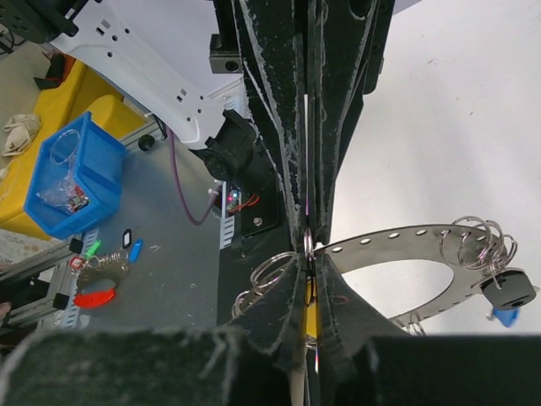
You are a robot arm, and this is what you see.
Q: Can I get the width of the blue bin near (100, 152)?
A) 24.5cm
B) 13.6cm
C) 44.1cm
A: A
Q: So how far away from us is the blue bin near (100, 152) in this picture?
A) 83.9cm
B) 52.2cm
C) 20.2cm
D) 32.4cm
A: A
